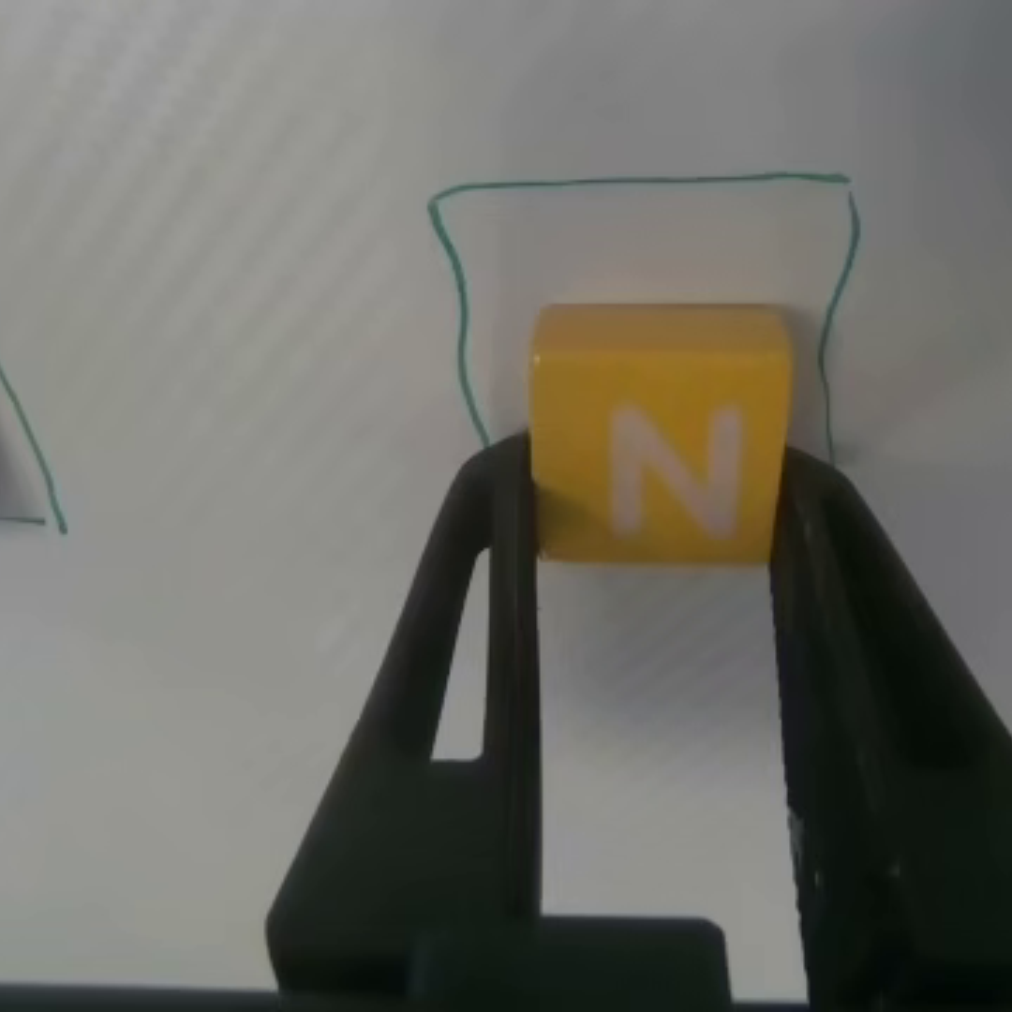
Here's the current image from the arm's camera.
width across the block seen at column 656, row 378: 3.1 cm
